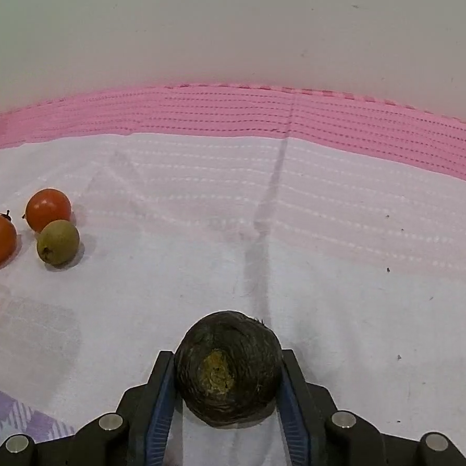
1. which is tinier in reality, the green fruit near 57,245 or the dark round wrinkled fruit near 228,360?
the green fruit
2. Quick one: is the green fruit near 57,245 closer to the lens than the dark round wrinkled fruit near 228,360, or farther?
farther
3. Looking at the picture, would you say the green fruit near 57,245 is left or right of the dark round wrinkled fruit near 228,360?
left
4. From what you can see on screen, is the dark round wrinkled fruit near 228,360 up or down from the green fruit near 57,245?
down
